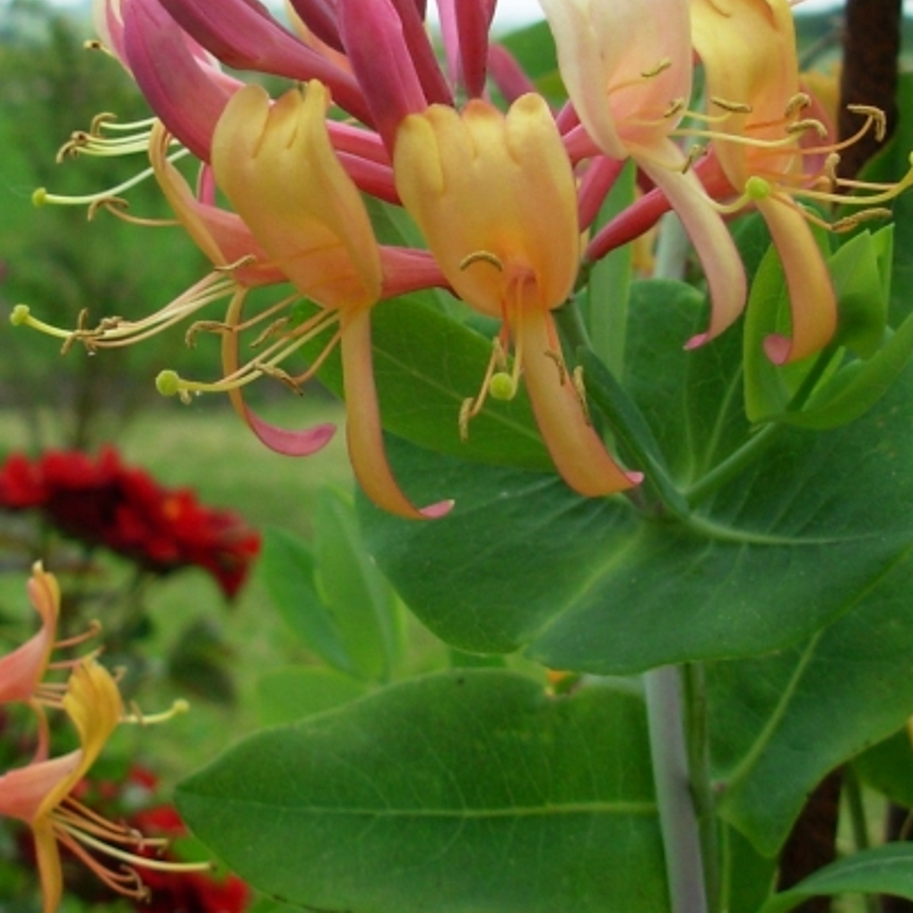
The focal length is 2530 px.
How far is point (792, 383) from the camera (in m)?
0.24
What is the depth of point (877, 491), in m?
0.24
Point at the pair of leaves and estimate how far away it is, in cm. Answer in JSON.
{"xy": [665, 563], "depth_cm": 24.8}
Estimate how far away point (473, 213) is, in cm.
22.2
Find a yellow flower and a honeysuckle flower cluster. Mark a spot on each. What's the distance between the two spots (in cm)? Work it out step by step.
Yellow flower: at (317, 249), depth ≈ 22.9 cm
Honeysuckle flower cluster: at (448, 105), depth ≈ 23.3 cm
Gap across the image ≈ 1.8 cm
Depth gap = 23.3 - 22.9 = 0.4 cm
Straight-line distance = sqrt(gap across the image^2 + depth gap^2) = sqrt(1.8^2 + 0.4^2) = 1.8 cm
